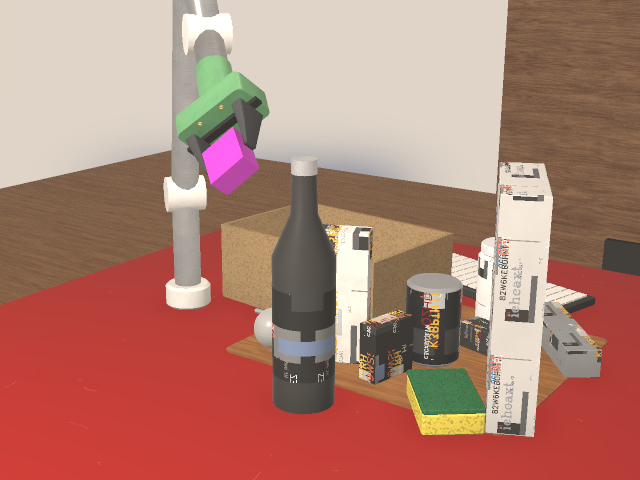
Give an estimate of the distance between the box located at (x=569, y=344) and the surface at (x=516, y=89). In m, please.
I'd say 3.02m.

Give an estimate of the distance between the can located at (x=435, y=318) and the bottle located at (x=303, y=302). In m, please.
I'd say 0.23m.

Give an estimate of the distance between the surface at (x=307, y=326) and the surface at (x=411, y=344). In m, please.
I'd say 0.20m.

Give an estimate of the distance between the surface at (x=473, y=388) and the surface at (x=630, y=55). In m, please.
I'd say 3.03m.

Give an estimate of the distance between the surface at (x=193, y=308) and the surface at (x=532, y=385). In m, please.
I'd say 0.59m.

